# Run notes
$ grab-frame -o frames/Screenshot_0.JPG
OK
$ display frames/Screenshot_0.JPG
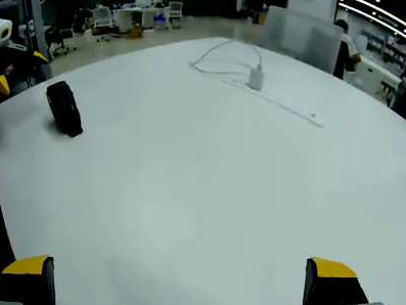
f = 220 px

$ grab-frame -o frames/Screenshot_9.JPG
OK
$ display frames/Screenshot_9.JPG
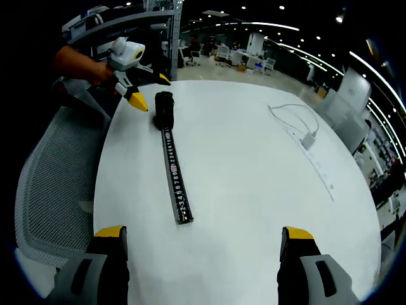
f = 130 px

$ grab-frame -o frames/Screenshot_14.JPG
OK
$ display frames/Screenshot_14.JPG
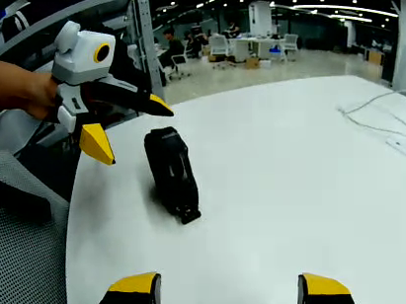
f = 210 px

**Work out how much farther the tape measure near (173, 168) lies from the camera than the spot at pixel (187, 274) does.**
Something like 4.6 cm.

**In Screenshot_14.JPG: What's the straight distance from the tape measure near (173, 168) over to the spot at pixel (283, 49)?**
Just about 486.1 cm.

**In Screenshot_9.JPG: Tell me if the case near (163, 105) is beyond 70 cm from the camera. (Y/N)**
N.

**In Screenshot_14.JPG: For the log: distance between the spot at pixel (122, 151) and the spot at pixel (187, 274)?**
About 29.2 cm apart.

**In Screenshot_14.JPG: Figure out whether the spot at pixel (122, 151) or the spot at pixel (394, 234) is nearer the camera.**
The spot at pixel (394, 234), I think.

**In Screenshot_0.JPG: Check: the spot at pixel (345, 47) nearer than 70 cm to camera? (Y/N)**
N.

